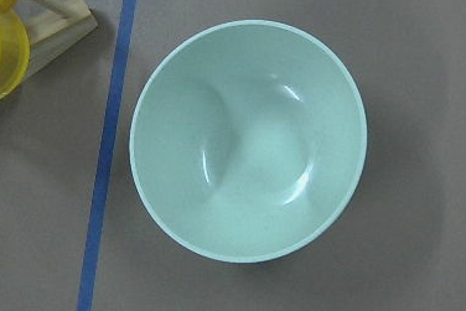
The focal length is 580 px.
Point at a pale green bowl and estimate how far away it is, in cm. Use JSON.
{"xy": [248, 135], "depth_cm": 37.0}
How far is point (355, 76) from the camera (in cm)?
37.1
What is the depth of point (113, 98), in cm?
39.7
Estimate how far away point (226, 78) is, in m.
0.360
